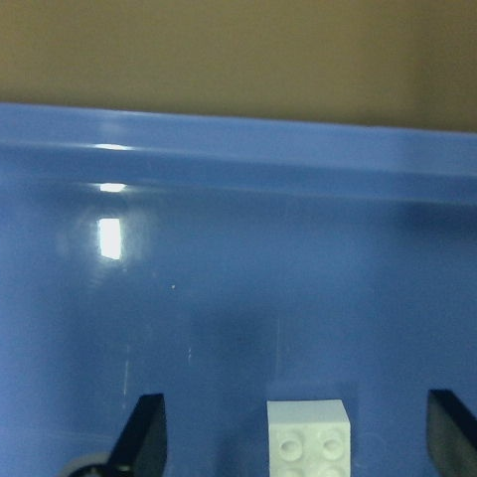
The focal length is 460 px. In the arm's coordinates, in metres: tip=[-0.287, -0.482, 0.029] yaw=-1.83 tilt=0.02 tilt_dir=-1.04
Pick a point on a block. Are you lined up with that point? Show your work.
Block: pixel (308, 431)
Spot straight below the gripper: (285, 368)
Gap right in the image ≈ 0.007 m
Gap up in the image ≈ -0.017 m
Image right, in the arm's axes = (cos(yaw), sin(yaw)) = (cos(-1.83), sin(-1.83)) = (-0.256, -0.967)
Image up, in the arm's axes = (-sin(yaw), cos(yaw)) = (0.967, -0.256)
Move = gap right × image right + gap up × image up = 0.007 × (-0.256, -0.967) + (-0.017) × (0.967, -0.256) = (-0.018, -0.002) m
Goal = tip + move = (-0.287, -0.482) + (-0.018, -0.002) = (-0.305, -0.484) m
Length of the move = √((-0.018)² + (-0.002)²) = 0.018 m
Lined up (within 0.02 m)? 0.018 < 0.02, so yes
